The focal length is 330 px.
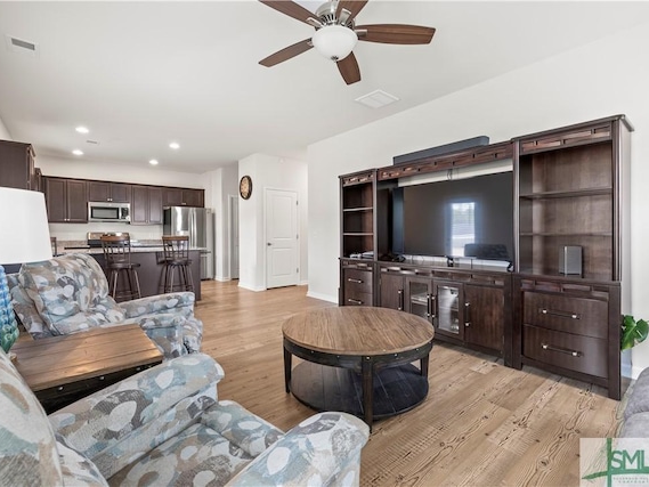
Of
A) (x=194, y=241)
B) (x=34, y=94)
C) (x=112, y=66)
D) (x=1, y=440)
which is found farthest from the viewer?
(x=194, y=241)

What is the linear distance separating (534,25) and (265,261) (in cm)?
538

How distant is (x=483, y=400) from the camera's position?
2204mm

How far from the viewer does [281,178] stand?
687 cm

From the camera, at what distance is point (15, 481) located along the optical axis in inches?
17.3

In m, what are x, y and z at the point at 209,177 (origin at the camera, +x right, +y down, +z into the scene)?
(-2.90, -1.67, 8.40)

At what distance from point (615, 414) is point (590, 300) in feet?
2.39

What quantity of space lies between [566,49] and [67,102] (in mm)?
5238

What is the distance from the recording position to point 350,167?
512 cm

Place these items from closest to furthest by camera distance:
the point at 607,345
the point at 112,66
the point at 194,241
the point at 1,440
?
the point at 1,440 → the point at 607,345 → the point at 112,66 → the point at 194,241

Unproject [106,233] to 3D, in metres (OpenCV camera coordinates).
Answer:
(-4.78, -0.22, 7.36)

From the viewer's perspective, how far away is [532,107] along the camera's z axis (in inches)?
122

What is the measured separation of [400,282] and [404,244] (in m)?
0.55

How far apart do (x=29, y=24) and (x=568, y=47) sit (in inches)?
170

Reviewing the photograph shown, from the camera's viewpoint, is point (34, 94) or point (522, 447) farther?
point (34, 94)

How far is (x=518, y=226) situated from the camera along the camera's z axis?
2740 millimetres

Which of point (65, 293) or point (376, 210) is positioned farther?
point (376, 210)

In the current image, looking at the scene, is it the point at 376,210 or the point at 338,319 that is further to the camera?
the point at 376,210

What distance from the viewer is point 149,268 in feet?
17.0

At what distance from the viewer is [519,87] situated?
10.4 feet

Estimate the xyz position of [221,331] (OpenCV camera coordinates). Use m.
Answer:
(-1.18, 1.01, 3.84)

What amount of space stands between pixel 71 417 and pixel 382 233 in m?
3.56

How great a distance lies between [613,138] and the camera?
88.1 inches
